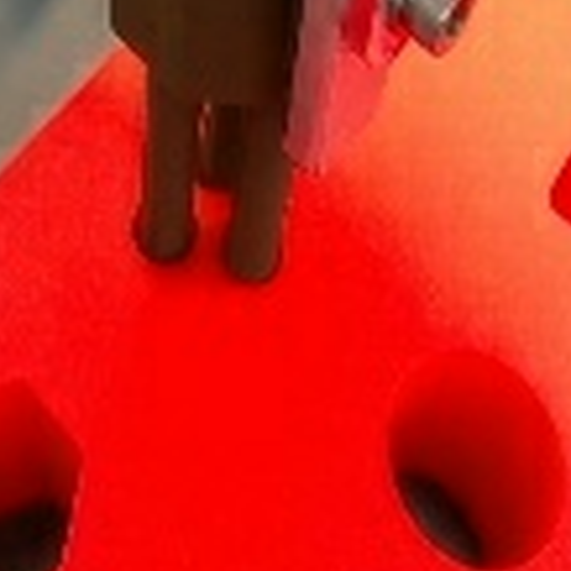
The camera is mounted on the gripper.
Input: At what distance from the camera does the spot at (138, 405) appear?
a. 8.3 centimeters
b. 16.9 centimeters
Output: b. 16.9 centimeters
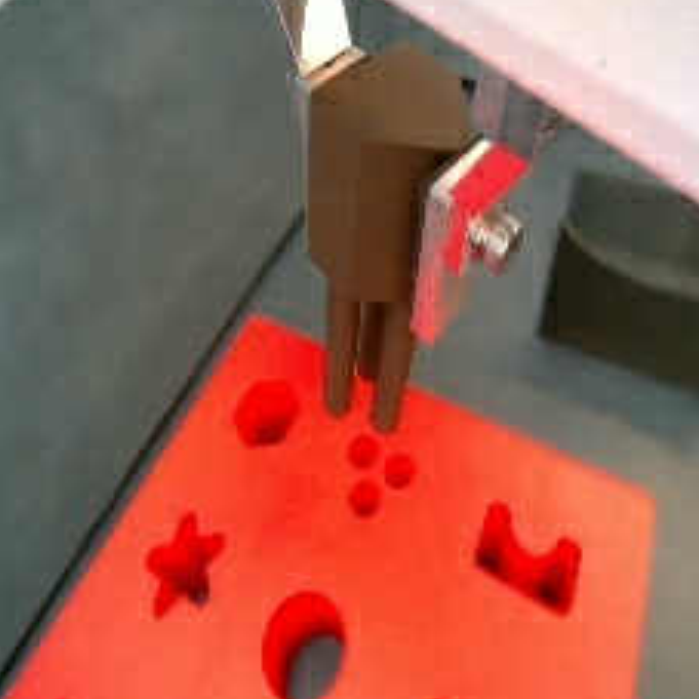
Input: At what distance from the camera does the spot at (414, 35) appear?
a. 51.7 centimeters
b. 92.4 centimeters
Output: a. 51.7 centimeters
